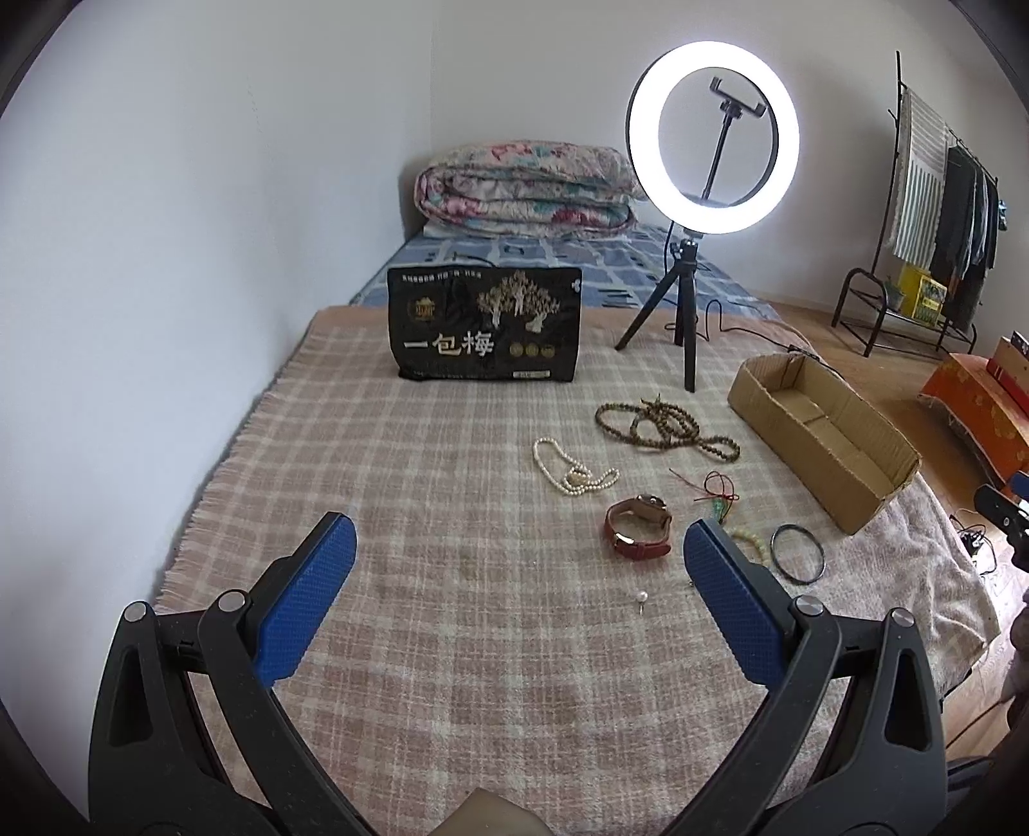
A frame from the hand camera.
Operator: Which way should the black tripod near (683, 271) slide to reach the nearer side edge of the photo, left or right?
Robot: Right
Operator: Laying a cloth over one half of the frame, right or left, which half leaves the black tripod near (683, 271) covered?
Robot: Right
